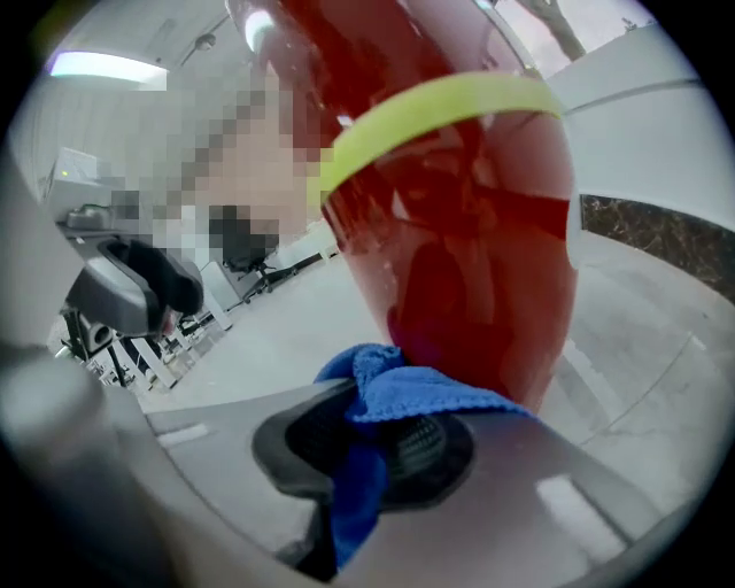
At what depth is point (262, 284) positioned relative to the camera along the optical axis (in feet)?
6.365

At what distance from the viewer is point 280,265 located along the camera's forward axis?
2.234 metres

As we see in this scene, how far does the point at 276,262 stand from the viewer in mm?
2223

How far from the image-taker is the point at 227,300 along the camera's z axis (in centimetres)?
194.6

